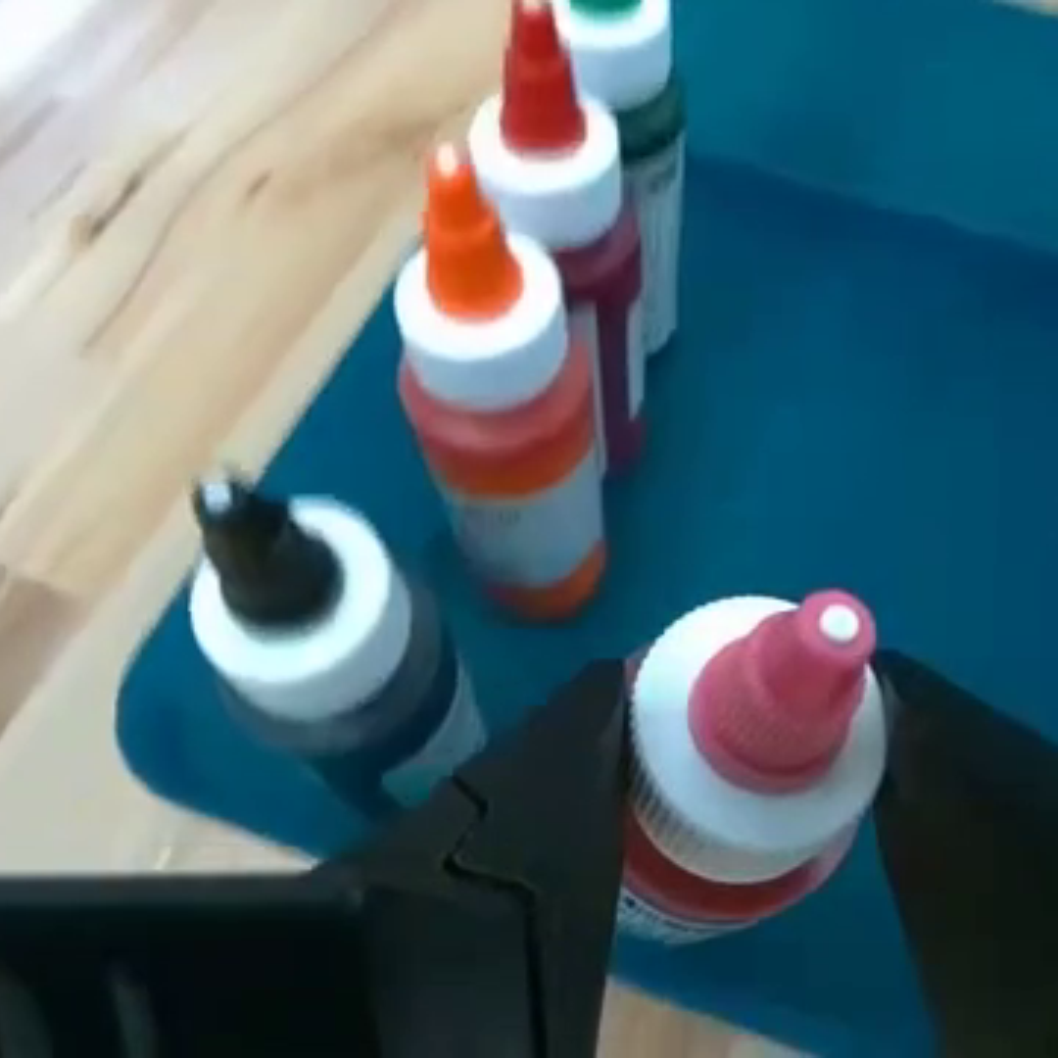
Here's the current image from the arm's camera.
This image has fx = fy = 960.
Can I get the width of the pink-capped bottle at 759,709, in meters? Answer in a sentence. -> To grasp the pink-capped bottle at 759,709, the gripper must open about 0.024 m.
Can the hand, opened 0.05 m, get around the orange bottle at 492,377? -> Yes
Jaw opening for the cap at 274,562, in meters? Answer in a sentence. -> The physical width of the cap at 274,562 comes out to 0.012 m.
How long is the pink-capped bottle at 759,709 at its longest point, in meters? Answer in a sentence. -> A ruler laid along the pink-capped bottle at 759,709 would read about 0.037 m.
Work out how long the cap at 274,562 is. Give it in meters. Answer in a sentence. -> At its longest, the cap at 274,562 measures roughly 0.022 m.
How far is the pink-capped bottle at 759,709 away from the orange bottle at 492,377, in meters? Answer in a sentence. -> A string stretched from the pink-capped bottle at 759,709 to the orange bottle at 492,377 would measure 0.087 m.
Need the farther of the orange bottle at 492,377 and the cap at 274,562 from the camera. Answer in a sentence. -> Ranking the orange bottle at 492,377 and the cap at 274,562 by depth, the farther comes out as the orange bottle.
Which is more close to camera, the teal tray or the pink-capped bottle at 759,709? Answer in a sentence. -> Between the teal tray and the pink-capped bottle at 759,709, the one more in the foreground is the pink-capped bottle.
